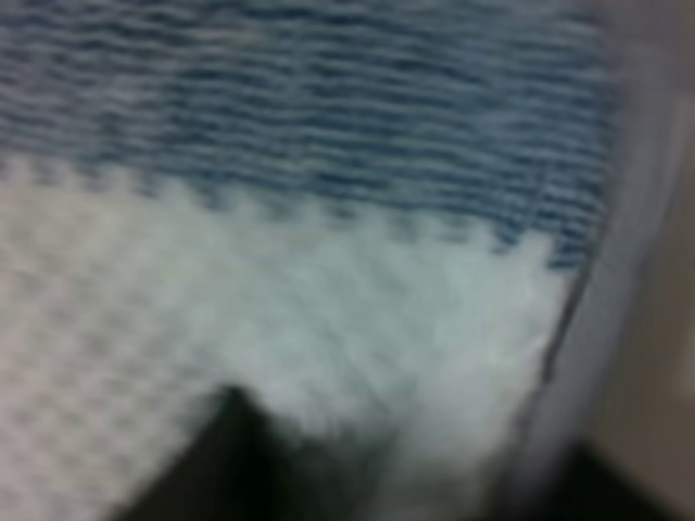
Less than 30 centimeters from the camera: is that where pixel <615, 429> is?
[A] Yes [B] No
A
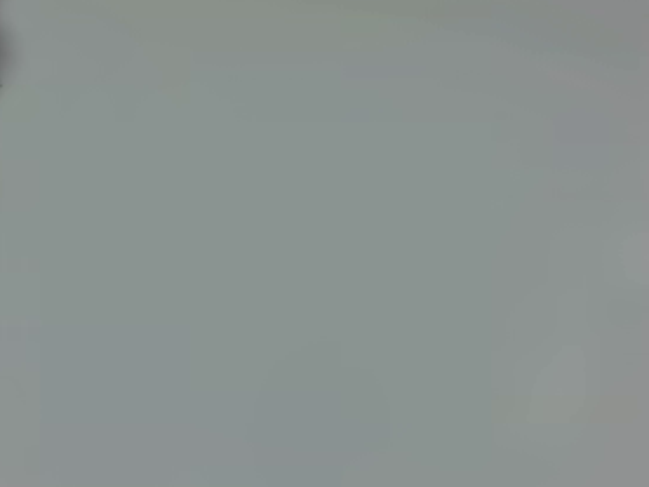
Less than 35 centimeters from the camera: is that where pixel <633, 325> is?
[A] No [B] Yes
A
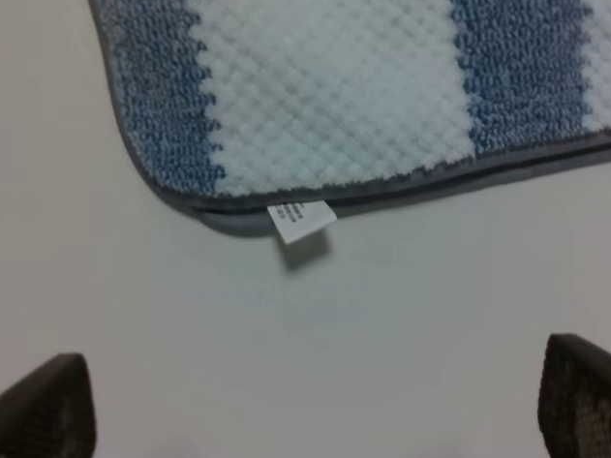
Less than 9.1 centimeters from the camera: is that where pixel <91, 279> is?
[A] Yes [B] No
B
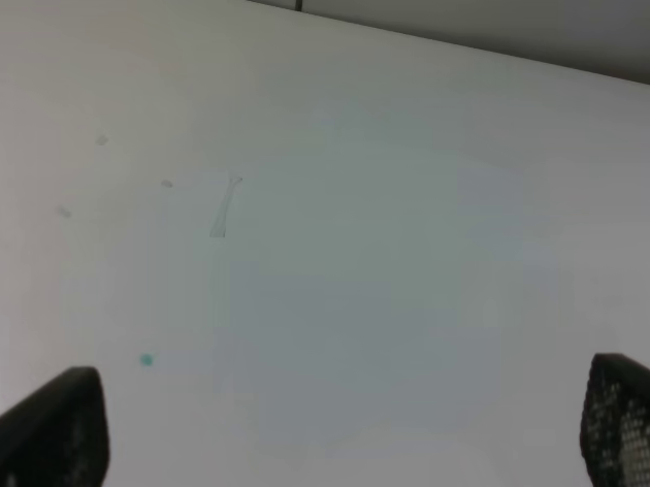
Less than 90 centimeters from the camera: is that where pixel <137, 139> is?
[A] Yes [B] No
A
